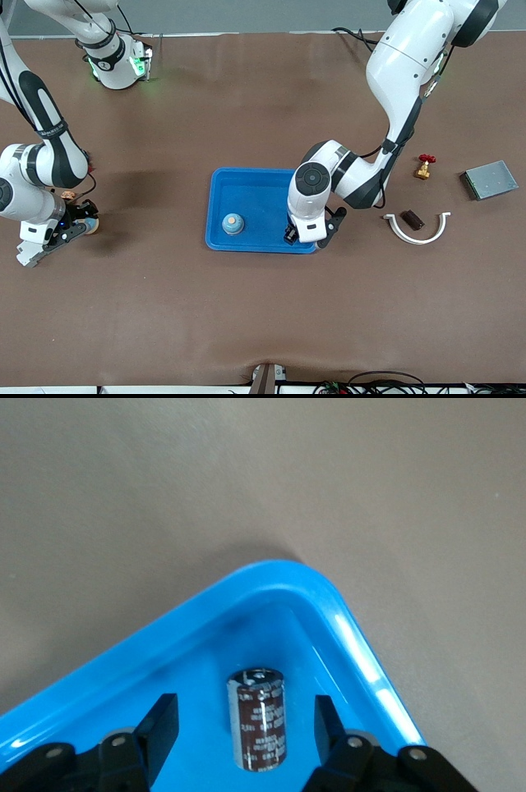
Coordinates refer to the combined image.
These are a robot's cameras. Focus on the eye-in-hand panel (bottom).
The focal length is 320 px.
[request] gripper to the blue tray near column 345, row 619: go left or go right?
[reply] right
